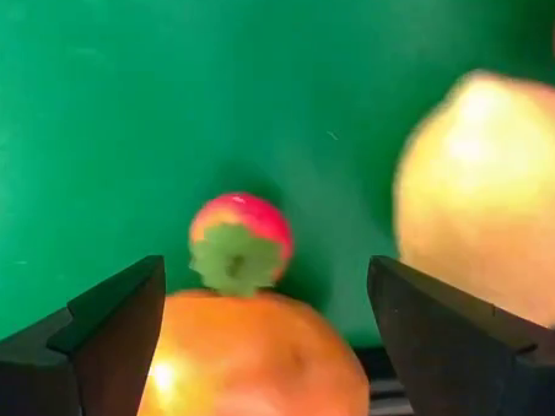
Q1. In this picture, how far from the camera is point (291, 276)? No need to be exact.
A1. 17 cm

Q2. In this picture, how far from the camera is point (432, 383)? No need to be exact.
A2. 8 cm

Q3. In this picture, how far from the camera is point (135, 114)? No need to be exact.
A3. 13 cm

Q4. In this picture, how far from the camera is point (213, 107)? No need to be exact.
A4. 13 cm

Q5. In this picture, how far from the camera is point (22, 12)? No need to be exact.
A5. 11 cm

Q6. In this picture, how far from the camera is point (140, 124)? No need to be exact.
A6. 13 cm

